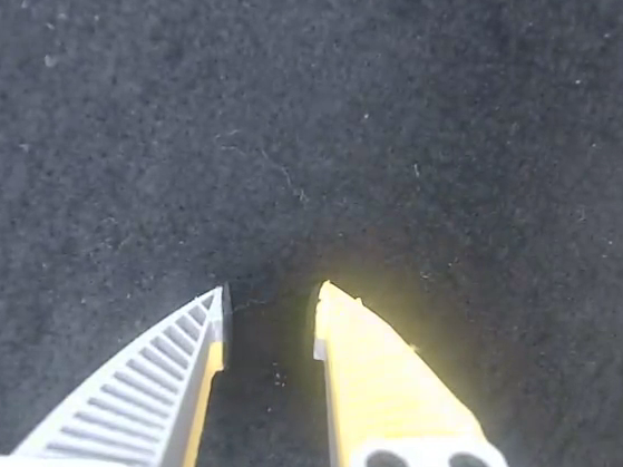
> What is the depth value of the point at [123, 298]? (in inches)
Around 4.3 in
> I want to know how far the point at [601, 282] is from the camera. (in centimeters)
Around 12.9 cm
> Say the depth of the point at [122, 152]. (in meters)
Around 0.101 m
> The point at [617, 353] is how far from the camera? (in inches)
Around 5.3 in
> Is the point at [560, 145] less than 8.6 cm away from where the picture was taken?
Nope
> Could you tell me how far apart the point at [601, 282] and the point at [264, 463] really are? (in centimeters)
Around 9.4 cm
